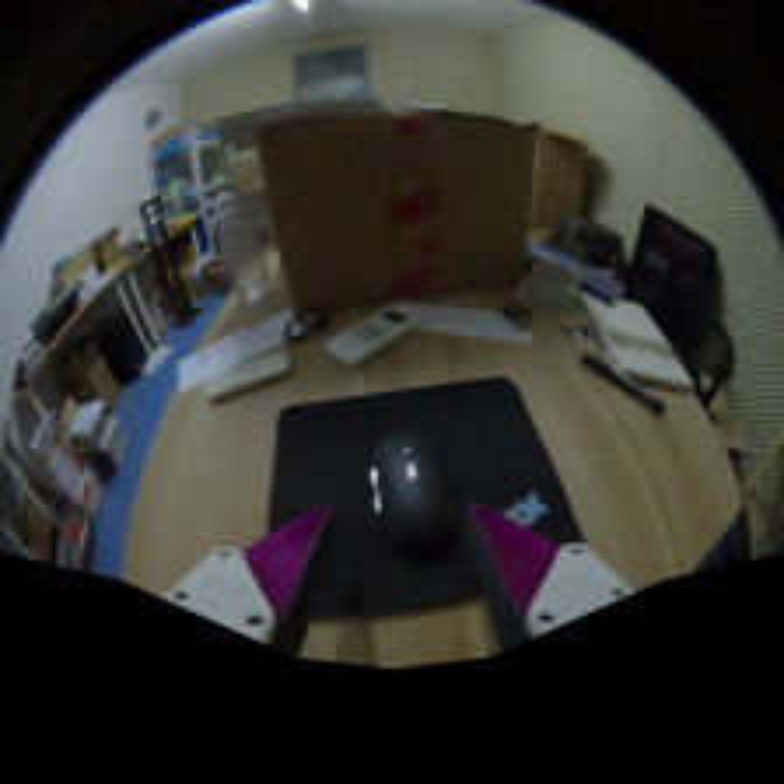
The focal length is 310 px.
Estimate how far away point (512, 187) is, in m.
0.369
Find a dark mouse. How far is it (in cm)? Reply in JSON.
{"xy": [418, 509], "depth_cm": 19.5}
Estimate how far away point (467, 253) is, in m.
0.446
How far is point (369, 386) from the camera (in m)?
0.346
